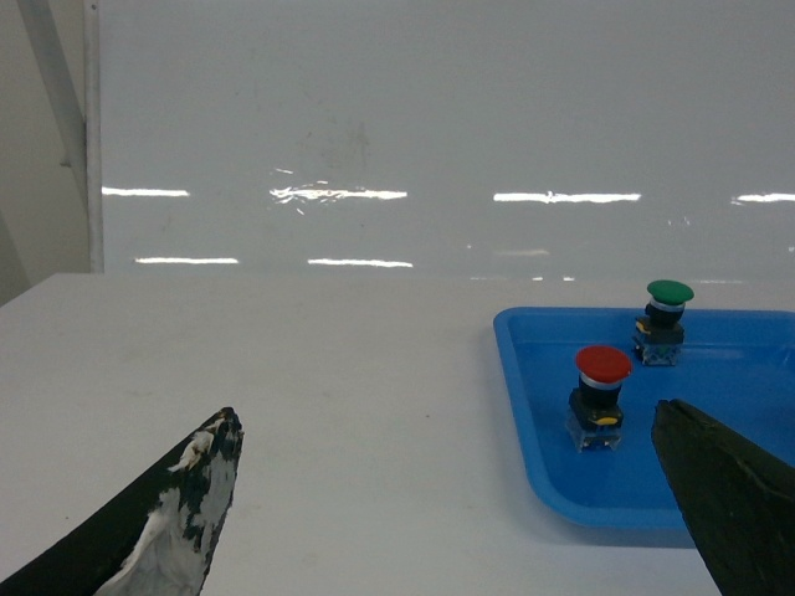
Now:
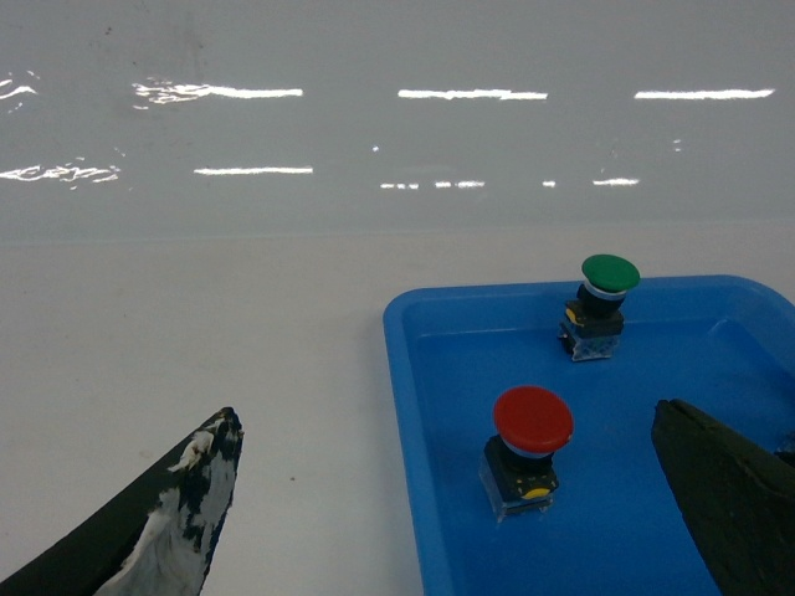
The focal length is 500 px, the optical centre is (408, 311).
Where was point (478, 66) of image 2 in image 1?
[568, 154]
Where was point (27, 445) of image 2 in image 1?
[250, 385]
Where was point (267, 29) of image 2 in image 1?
[414, 131]
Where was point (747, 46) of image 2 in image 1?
out of view
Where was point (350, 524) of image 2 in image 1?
[469, 446]
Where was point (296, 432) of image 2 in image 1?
[428, 393]
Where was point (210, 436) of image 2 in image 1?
on the gripper
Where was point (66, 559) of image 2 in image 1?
on the gripper
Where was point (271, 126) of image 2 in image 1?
[411, 197]
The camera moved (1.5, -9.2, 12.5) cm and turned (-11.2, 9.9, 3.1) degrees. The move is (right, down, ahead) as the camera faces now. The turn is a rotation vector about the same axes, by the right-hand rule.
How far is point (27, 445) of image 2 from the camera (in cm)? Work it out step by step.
Same point in image 1: (250, 385)
Lens distortion: small
Corrected for the turn = (250, 385) rotated by (11.2, -9.9, -3.1) degrees = (153, 300)
Shift in y = 300 - 445 = -145 px
Pixels from centre = 300 - 311 = -11 px
Depth = (focal length × move down - pixels from centre × move ahead) / shift = (500 × (-9.2) - (-11) × 12.5) / (-145) = (-4600 - (-137.5)) / (-145) = -4462.5 / (-145) = 30.8 cm
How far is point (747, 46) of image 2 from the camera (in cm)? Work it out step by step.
Same point in image 1: out of view, so can't triangulate
Depth ≈ 52.0 cm
